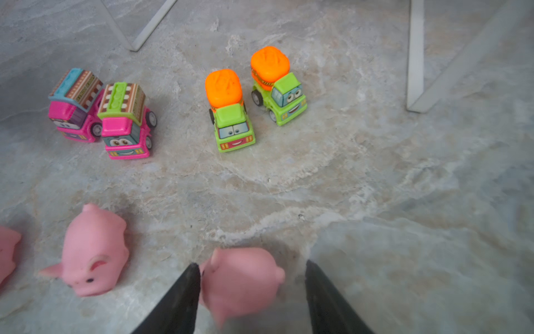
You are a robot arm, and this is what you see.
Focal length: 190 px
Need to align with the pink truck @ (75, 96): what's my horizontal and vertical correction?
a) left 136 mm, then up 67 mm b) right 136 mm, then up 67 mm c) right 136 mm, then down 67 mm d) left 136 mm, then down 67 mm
a)
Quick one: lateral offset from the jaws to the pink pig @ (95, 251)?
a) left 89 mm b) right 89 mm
a)
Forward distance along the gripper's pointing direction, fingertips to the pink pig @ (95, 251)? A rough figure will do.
15 mm
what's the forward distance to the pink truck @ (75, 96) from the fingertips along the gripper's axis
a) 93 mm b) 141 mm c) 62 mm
a)
